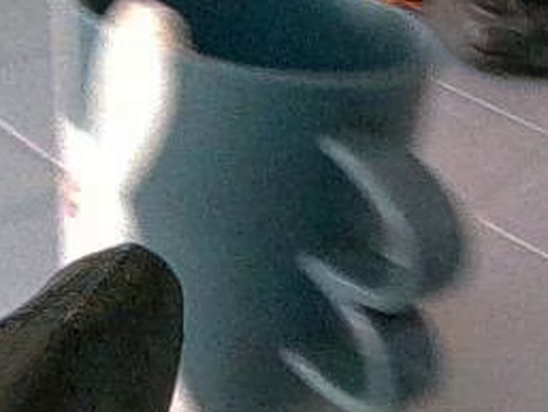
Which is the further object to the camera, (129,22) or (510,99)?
(510,99)

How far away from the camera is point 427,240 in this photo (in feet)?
0.512

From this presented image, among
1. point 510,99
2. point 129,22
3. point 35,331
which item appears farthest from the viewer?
point 510,99

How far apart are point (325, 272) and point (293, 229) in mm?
11

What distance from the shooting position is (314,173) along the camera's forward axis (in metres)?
0.167

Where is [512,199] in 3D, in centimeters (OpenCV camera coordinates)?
(9.4, -0.3, 32.7)

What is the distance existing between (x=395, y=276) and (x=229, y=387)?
54 mm

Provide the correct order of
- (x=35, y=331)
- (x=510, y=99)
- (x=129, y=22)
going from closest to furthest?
(x=35, y=331)
(x=129, y=22)
(x=510, y=99)

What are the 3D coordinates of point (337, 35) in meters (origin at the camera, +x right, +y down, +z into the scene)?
(0.017, -0.044, 0.223)

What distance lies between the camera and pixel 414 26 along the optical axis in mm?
202

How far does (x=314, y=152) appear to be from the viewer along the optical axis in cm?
16.5

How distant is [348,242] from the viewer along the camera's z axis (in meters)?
0.175

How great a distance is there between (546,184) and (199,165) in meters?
0.217

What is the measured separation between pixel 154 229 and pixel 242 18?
0.075 meters

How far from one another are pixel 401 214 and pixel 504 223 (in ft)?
0.540

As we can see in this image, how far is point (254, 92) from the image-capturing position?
0.519 feet

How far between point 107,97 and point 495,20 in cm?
31.4

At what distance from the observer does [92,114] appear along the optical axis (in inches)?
7.00

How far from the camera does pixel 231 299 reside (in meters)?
0.181

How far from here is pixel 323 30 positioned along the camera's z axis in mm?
225

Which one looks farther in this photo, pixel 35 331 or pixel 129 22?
pixel 129 22

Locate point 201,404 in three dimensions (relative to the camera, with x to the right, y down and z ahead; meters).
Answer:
(-0.016, 0.045, 0.197)

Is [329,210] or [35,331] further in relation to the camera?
[329,210]
